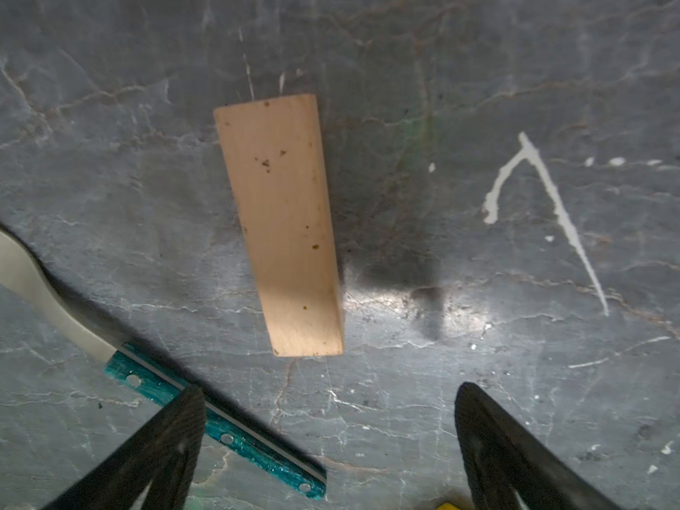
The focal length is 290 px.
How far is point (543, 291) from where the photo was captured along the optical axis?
101 millimetres

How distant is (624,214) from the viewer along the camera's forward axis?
0.089m

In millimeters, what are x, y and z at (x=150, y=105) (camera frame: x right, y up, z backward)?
(-56, 42, -81)

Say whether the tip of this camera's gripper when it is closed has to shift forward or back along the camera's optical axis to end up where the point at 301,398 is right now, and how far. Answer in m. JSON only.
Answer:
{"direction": "forward", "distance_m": 0.033}

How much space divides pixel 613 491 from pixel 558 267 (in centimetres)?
12.4

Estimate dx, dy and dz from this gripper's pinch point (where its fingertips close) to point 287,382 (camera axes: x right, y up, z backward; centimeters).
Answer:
(-1.9, -0.5, -3.0)

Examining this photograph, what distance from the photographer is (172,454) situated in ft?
0.278

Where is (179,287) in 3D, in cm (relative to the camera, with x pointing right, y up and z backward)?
(-6.1, -1.1, -10.8)

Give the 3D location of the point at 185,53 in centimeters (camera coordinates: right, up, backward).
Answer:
(-4.3, 5.2, -7.5)

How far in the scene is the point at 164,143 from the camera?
8.5cm

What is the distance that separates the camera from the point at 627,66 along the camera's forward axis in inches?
2.86

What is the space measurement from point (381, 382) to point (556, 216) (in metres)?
0.085

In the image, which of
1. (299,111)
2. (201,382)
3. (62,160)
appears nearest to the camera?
(299,111)

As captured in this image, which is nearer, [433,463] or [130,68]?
[130,68]

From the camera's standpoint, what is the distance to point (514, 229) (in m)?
0.092

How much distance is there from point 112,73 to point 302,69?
5.6 cm

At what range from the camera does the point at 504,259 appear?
0.316 ft

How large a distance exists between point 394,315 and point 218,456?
0.121 metres

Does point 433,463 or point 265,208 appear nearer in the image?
point 265,208

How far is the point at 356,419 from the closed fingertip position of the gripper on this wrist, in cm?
4.5

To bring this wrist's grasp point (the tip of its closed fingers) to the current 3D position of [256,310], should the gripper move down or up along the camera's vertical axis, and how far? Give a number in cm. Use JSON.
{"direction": "up", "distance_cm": 2.7}

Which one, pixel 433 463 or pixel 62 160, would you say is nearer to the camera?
pixel 62 160

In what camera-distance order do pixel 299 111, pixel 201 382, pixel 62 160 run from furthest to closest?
1. pixel 201 382
2. pixel 62 160
3. pixel 299 111

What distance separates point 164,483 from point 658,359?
0.171 meters

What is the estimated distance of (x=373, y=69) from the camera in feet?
0.246

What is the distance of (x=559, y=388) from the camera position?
0.119 meters
